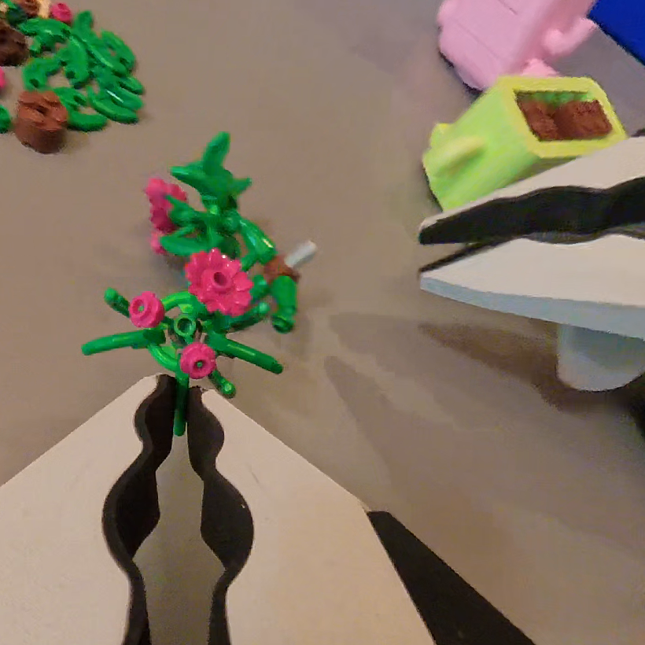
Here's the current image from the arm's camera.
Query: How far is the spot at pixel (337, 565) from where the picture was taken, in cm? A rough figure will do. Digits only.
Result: 8
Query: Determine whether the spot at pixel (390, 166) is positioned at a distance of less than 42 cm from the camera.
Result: Yes.
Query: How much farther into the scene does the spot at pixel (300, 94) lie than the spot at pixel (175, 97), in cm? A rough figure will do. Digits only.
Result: 4
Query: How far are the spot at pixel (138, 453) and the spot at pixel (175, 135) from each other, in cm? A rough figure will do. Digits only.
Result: 16
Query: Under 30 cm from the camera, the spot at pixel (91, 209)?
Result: Yes.
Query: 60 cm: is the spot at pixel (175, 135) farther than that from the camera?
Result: No.
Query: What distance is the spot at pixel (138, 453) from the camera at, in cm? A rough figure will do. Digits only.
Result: 10
